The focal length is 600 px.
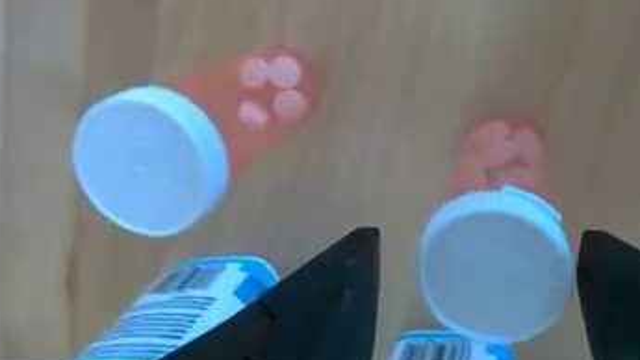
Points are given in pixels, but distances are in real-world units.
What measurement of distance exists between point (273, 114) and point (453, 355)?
8.2 cm

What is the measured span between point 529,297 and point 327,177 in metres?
0.083

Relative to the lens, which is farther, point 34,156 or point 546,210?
point 34,156

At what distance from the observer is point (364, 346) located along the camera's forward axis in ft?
0.295

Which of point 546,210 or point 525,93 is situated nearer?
point 546,210

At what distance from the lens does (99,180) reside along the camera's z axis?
0.385 ft

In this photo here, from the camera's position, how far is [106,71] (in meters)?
0.236

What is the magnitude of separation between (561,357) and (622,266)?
10.7 cm

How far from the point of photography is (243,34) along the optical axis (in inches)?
6.46

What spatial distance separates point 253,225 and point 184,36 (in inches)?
2.28

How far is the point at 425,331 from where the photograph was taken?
178 mm

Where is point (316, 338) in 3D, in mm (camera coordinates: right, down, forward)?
(0, 17, 67)

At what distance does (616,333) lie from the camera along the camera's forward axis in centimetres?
7.8

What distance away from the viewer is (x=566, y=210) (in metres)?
0.155

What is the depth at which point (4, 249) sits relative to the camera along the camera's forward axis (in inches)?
11.31

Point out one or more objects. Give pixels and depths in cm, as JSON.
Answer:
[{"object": "white-capped pink bottle", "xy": [494, 262], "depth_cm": 10.0}]

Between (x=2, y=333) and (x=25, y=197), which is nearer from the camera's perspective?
(x=25, y=197)

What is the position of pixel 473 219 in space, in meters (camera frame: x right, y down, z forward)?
(0.026, 0.007, 0.099)
